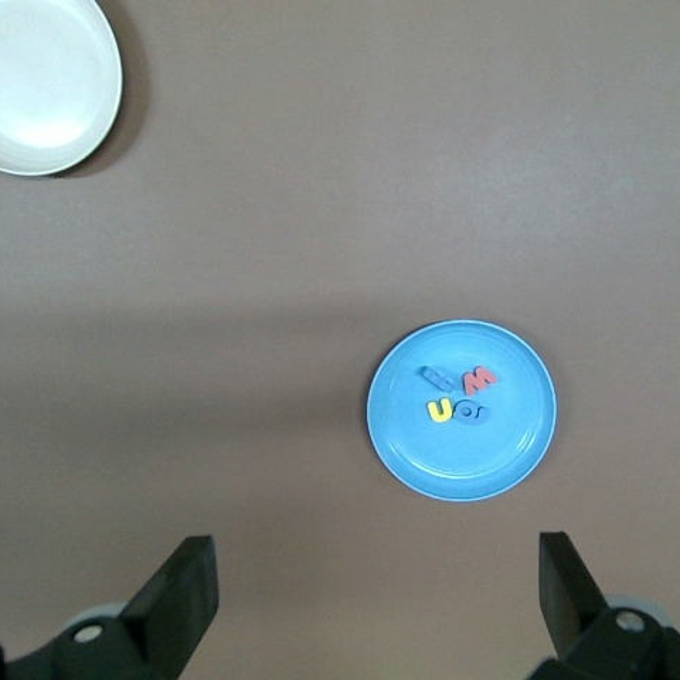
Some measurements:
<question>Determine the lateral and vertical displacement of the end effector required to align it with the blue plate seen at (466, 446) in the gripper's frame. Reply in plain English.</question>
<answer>The alignment correction needed for the blue plate seen at (466, 446) in the gripper's frame is 7.1 centimetres to the right and 10.4 centimetres down.</answer>
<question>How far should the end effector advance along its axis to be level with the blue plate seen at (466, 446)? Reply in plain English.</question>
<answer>Along the tool axis, the blue plate seen at (466, 446) sits beyond the tool tip by 42.5 centimetres.</answer>
